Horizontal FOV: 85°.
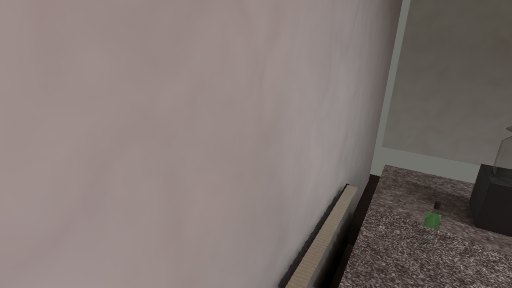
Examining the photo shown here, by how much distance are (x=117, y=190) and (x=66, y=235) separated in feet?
0.337

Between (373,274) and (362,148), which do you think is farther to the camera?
(362,148)

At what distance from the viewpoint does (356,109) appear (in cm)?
249.6

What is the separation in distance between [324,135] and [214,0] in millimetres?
1224

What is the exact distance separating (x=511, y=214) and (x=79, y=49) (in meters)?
2.280

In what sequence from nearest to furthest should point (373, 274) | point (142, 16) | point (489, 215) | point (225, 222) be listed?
point (142, 16), point (225, 222), point (373, 274), point (489, 215)

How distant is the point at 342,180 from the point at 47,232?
244.1cm

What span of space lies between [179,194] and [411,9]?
661.6cm

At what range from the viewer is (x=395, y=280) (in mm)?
1360

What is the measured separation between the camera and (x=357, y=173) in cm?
341.1

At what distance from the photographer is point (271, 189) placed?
3.798ft

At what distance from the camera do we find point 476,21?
5215 millimetres

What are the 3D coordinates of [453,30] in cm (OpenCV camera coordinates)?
(379.7, -218.2, 541.5)

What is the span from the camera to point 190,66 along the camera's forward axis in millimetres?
618

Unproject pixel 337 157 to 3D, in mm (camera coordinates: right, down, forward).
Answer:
(633, 105, 2189)

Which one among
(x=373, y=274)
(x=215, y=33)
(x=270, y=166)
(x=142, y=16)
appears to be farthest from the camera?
(x=373, y=274)

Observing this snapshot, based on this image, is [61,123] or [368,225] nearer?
[61,123]

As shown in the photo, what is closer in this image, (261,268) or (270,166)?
(270,166)

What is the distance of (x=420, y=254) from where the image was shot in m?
1.545

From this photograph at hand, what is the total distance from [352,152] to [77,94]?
2650 mm

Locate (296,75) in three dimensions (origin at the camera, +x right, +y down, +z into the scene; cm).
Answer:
(16.5, -28.0, 115.0)

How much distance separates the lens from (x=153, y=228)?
61.7cm

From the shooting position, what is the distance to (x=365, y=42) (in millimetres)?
2255
